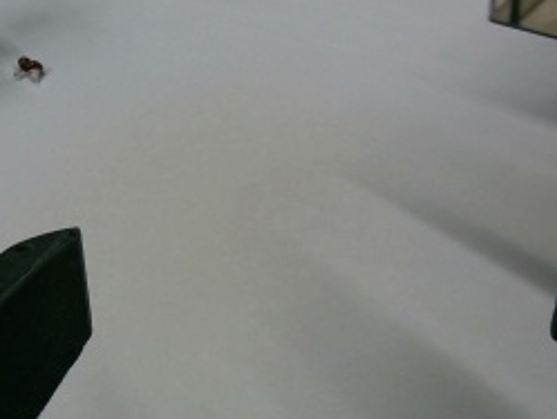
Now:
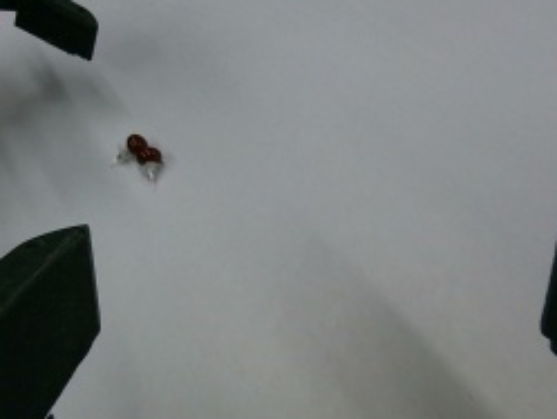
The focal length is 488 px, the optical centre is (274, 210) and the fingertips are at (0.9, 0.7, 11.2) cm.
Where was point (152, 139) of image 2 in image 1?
[36, 58]
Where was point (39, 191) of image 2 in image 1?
out of view
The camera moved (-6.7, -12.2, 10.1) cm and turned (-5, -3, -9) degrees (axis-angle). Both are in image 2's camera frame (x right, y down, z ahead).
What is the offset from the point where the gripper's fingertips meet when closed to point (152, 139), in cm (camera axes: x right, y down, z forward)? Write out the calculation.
Match in image 1: (36, 58)
Lens distortion: small
Without the rotation = (36, 58) rotated by (5, 3, 9) degrees = (89, -20)
Shift in y = -20 − 139 = -159 px
Pixels from centre = -20 − 210 = -230 px
Depth = (focal length × move down − pixels from centre × move ahead) ÷ shift = (488 × (-12.2) − (-230) × 10.1) ÷ (-159) = (-5953.6 − (-2323)) ÷ (-159) = -3630.6 ÷ (-159) = 22.8 cm
Right of the camera = (x − centre x) × depth ÷ focal length = (152 − 274) × 22.8 ÷ 488 = -5.7 cm
Down from the camera = (y − centre y) × depth ÷ focal length = (139 − 210) × 22.8 ÷ 488 = -3.3 cm
From the fingertips = (right, down, depth) − fingertips = (-5.7, -3.3, 22.8) − (0.9, 0.7, 11.2) = (-6.6, -4.0, 11.6) cm
Between the fingers? no
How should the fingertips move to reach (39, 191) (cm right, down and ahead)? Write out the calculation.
Match in image 1: out of view, so can't triangulate
Depth ≈ 22.9 cm
Right of the camera = (x − centre x) × depth ÷ focal length = (39 − 274) × 22.9 ÷ 488 = -11.0 cm
Down from the camera = (y − centre y) × depth ÷ focal length = (191 − 210) × 22.9 ÷ 488 = -0.9 cm
From the fingertips = (right, down, depth) − fingertips = (-11.0, -0.9, 22.9) − (0.9, 0.7, 11.2) = (-11.9, -1.6, 11.7) cm
Between the fingers? no
